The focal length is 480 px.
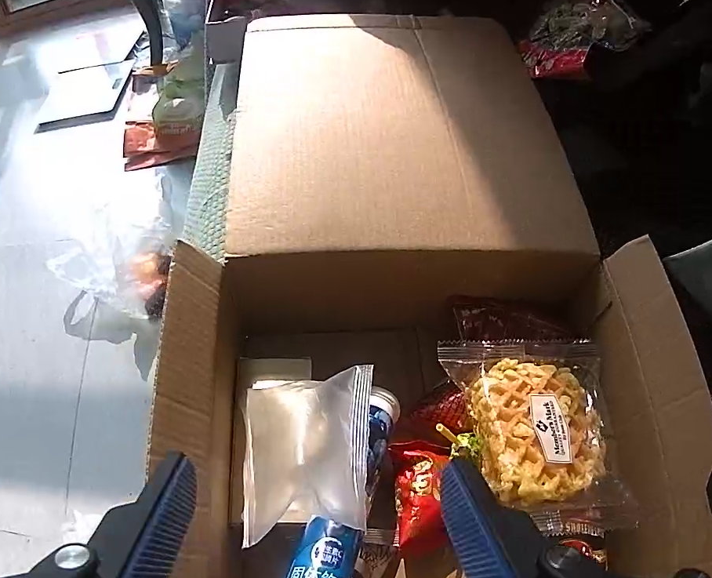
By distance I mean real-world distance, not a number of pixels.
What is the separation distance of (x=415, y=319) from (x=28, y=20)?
2042 mm

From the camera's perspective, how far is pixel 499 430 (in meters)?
0.231

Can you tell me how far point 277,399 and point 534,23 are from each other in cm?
37.6

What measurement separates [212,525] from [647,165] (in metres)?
0.356

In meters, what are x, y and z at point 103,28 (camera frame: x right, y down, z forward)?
(-0.842, -0.935, 1.327)

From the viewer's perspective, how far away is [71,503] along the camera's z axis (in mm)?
598

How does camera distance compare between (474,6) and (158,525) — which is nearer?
(158,525)

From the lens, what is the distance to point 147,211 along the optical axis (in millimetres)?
895

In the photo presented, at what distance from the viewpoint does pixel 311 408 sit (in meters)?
0.234

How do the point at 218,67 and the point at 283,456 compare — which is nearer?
the point at 283,456

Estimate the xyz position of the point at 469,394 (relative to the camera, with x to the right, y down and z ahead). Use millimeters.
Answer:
(63, 57, 254)

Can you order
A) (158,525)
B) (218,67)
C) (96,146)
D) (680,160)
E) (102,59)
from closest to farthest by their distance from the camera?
(158,525) < (680,160) < (218,67) < (96,146) < (102,59)

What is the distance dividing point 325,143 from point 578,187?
6.88 inches

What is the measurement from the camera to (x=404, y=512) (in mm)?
241

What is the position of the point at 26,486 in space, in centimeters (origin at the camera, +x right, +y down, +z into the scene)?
(-53.4, 31.2, 59.8)

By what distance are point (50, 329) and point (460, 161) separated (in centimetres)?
78.2

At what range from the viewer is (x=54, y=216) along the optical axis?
2.900ft

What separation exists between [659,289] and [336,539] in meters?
0.219

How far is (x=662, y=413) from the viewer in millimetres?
219

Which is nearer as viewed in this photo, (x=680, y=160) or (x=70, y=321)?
(x=680, y=160)

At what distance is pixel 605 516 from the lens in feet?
0.704

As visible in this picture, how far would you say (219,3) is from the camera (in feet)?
1.615

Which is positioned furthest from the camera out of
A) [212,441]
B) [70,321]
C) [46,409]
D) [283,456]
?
[70,321]
